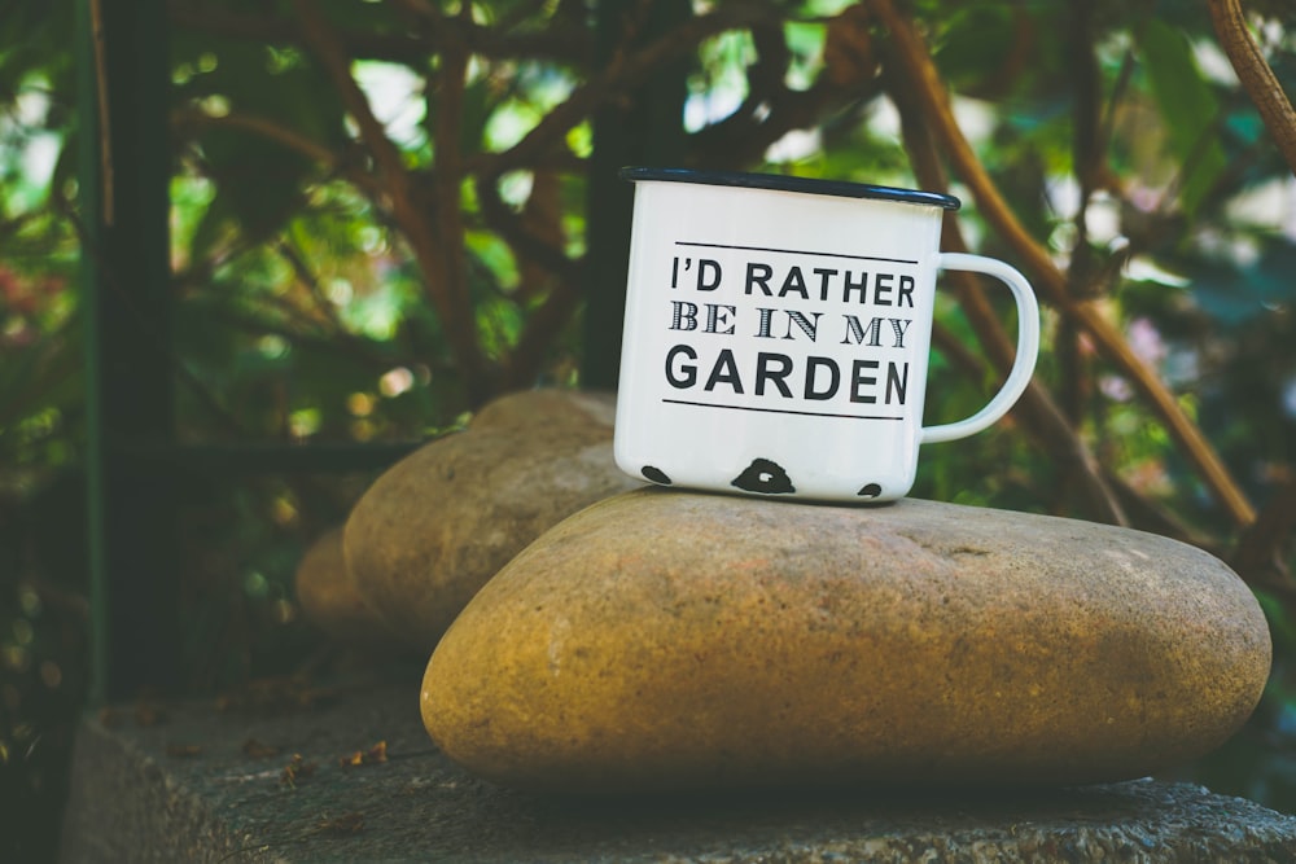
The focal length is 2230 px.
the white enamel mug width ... 8 centimeters.
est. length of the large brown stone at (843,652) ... 21 centimeters.
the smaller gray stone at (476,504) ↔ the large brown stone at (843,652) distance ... 16 centimeters.
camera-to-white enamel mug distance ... 57 centimeters.
